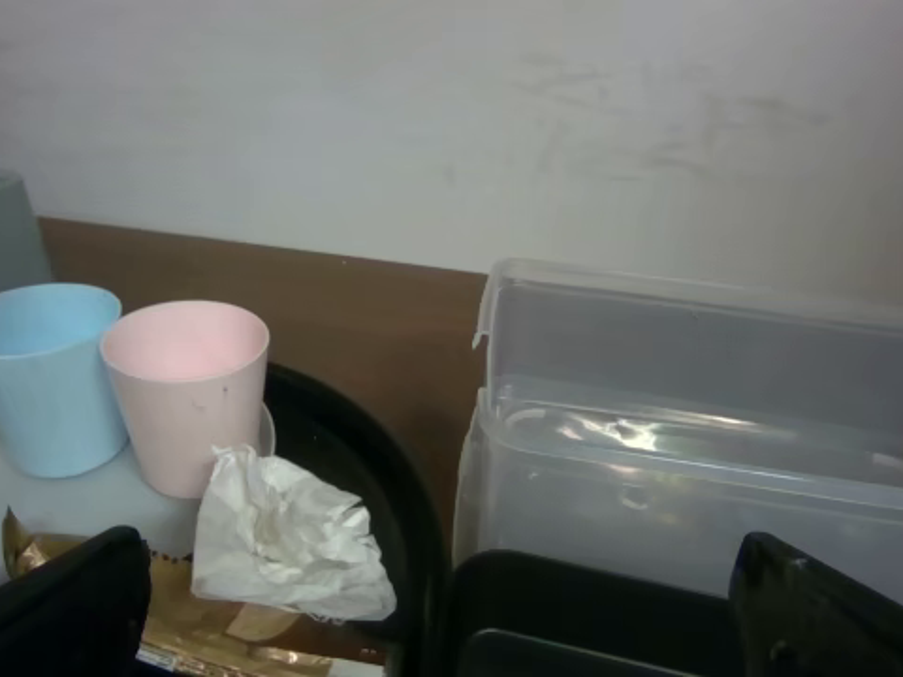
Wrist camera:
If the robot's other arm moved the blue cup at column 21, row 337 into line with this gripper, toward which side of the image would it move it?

right

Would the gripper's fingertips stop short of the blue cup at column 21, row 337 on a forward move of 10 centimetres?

yes

